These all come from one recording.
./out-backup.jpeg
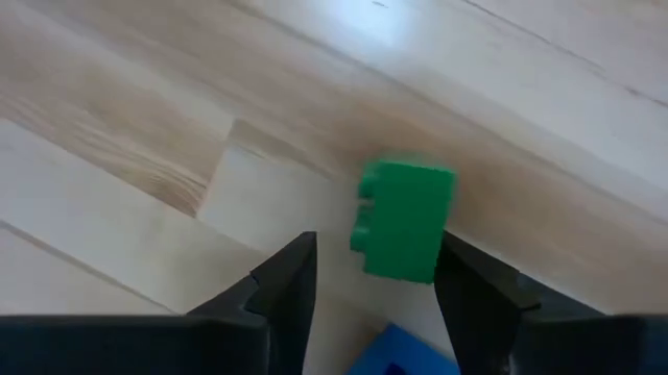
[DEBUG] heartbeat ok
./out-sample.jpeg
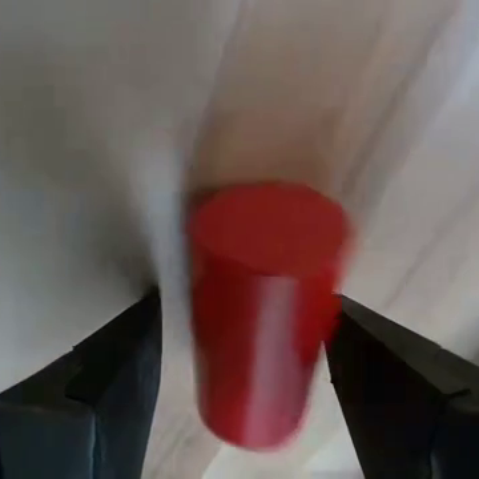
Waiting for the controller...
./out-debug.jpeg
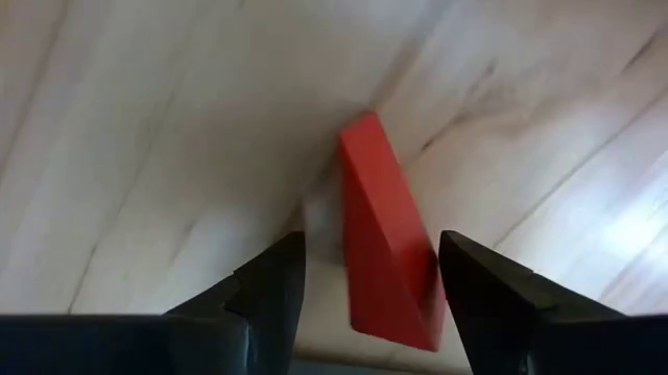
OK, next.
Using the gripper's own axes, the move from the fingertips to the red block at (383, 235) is 0.00 m to the right, 0.01 m up and 0.01 m back.
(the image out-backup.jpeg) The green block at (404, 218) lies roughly 0.03 m from the fingertips.
